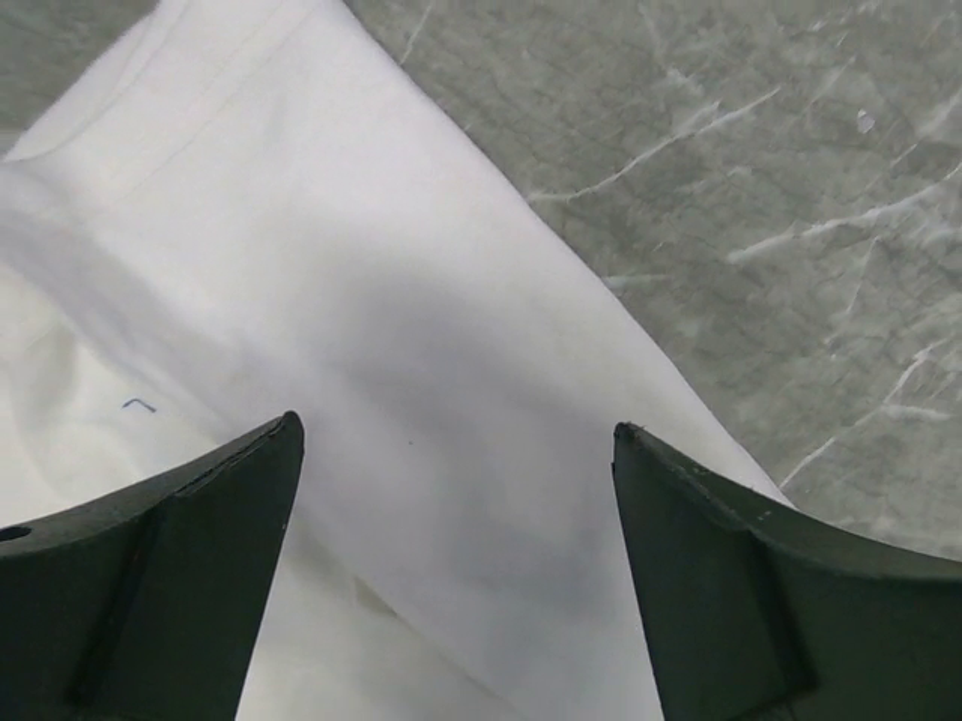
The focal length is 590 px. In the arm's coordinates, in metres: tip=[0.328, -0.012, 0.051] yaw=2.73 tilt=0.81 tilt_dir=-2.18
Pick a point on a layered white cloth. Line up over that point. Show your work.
Layered white cloth: pixel (251, 232)
Going straight down, the gripper lands at: (437, 409)
Gap right in the image ≈ -0.055 m
Gap up in the image ≈ 0.054 m
Image right, in the arm's axes = (cos(yaw), sin(yaw)) = (cos(2.73), sin(2.73)) = (-0.916, 0.400)
Image up, in the arm's axes = (-sin(yaw), cos(yaw)) = (-0.400, -0.916)
Move = gap right * image right + gap up * image up = -0.055 * (-0.916, 0.400) + 0.054 * (-0.400, -0.916) = (0.029, -0.071) m
Target = tip + move = (0.328, -0.012) + (0.029, -0.071) = (0.357, -0.083) m
Distance to move = sqrt(0.029^2 + (-0.071)^2) = 0.077 m
Lined up to begin with (within 0.02 m)? 0.077 >= 0.02, so no
